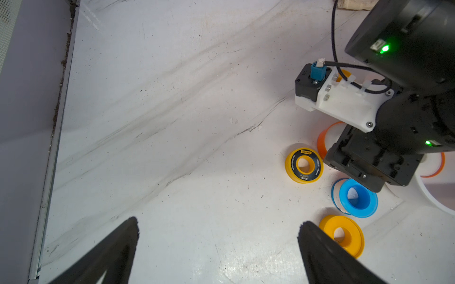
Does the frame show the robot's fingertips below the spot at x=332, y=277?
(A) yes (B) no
B
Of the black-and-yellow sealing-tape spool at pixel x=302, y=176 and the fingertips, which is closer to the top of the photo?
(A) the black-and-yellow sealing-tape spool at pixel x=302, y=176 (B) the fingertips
A
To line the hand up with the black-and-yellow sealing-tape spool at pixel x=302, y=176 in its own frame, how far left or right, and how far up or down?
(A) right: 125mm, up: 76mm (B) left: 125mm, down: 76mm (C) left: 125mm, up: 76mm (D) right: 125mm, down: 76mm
D
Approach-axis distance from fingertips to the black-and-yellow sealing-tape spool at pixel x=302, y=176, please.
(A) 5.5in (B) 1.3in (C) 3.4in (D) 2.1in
A
